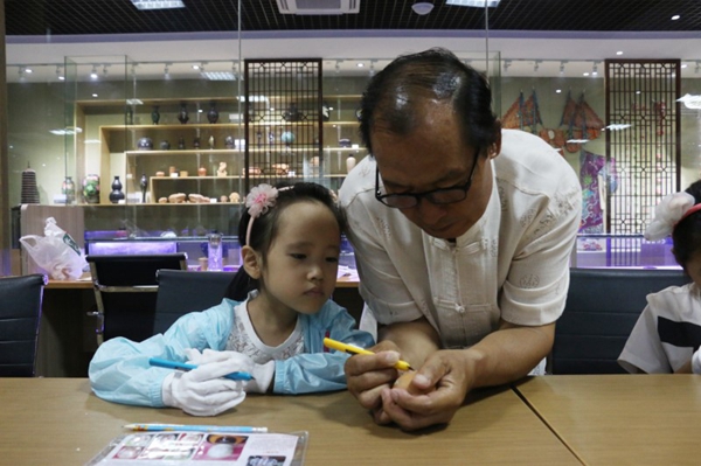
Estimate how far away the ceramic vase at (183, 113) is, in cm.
710.5
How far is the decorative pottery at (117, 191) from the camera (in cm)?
702.0
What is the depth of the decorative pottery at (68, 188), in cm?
709.4
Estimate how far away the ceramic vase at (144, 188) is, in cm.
692.2
